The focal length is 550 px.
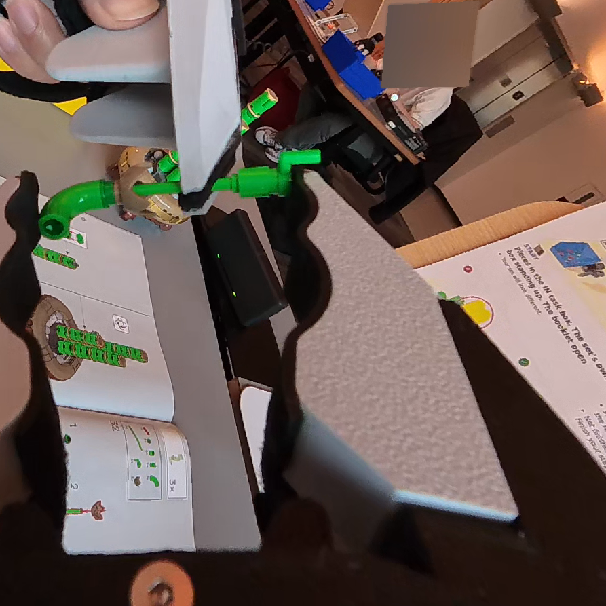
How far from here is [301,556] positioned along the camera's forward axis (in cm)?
5.9

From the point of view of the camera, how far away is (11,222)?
0.097 metres

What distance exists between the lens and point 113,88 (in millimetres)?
177

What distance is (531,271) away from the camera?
0.502 metres

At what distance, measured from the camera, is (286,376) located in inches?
3.21

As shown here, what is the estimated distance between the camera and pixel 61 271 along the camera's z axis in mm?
424

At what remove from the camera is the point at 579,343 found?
1.547 feet

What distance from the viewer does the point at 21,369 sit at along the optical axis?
2.85 inches

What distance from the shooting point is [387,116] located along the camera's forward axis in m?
2.683
